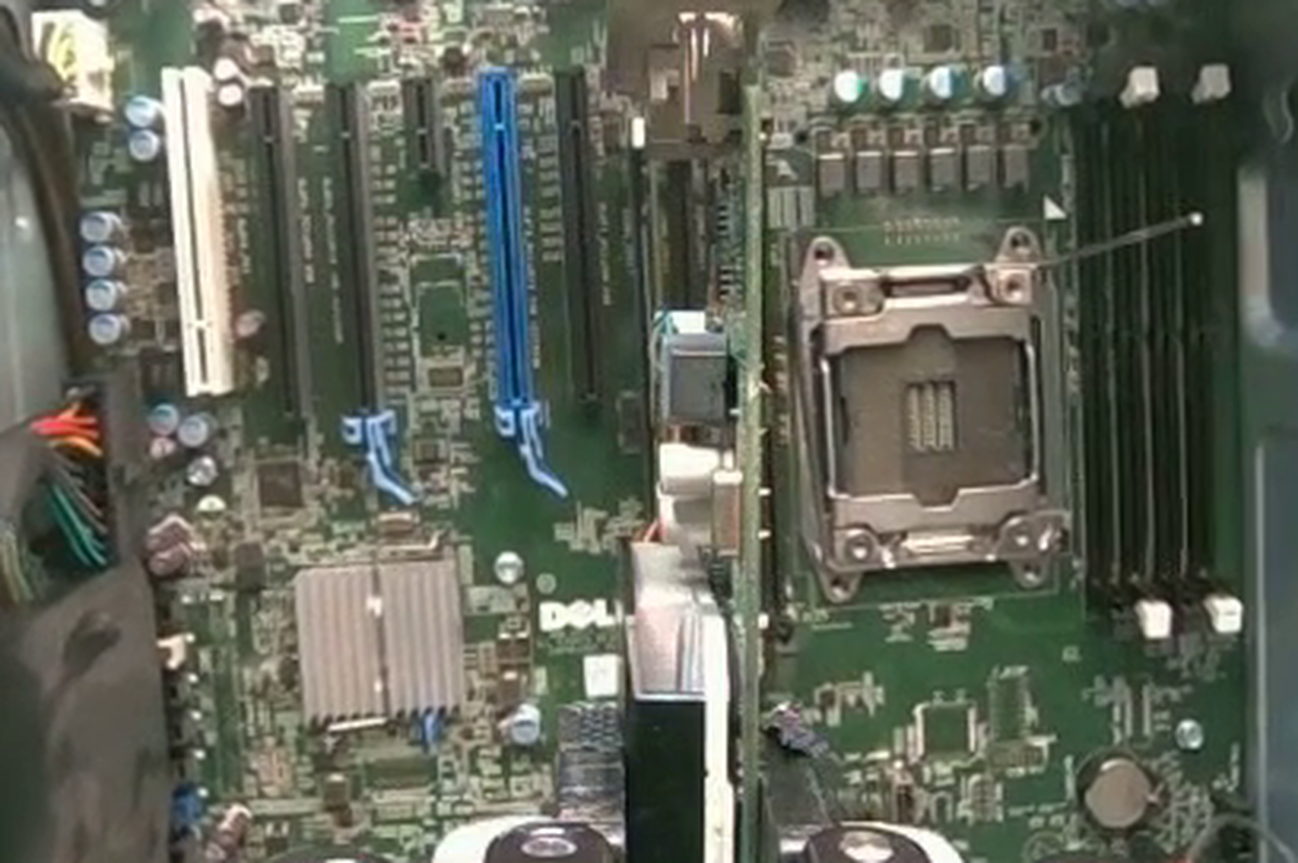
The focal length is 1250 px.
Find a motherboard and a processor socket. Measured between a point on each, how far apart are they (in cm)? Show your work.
Motherboard: at (442, 315), depth ≈ 34.5 cm
Processor socket: at (928, 363), depth ≈ 35.0 cm
Offset in the image plane ≈ 13.6 cm
Depth offset = 35.0 − 34.5 = 0.5 cm
Total distance = √(offset in the image plane² + depth offset²) = √(13.6² + 0.5²) = 13.6 cm
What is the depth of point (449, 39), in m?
0.341
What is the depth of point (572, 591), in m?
0.352
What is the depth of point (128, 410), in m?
0.330
